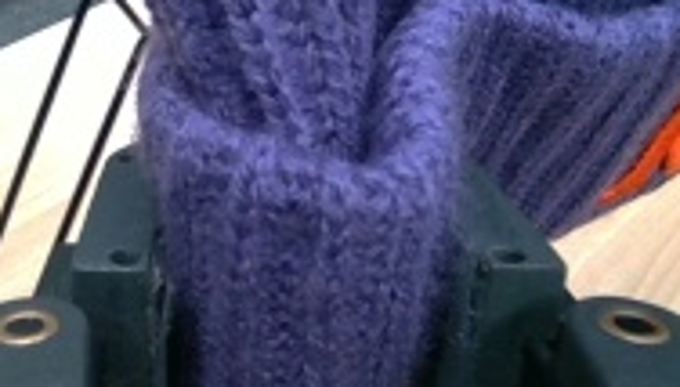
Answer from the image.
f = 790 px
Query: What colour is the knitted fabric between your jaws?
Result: Purple, with a bluish tint.
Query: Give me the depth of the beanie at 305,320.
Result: approx. 7.3 centimeters
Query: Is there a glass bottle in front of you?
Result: No, there isn't a glass bottle in view.
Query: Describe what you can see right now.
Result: A ribbed, fuzzy purple knitted item with a folded edge sits between my dark gripper jaws, with a pale wood-like surface, thin black rods on the left and a bit of something orange on the right.
